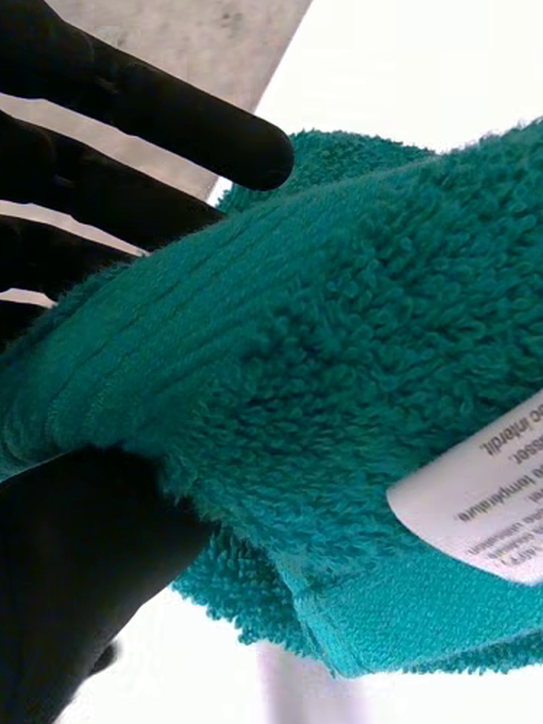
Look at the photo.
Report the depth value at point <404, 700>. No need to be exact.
39 cm.
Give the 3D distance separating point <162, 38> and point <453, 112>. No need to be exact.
37 cm.
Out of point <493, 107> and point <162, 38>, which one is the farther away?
Point <162, 38>.
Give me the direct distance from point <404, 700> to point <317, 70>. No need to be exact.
55 cm.
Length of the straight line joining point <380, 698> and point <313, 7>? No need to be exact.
65 cm.
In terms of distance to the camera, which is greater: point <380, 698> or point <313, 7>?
Point <313, 7>.
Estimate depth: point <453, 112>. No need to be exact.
38 cm.
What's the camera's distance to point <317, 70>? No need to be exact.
56 cm.
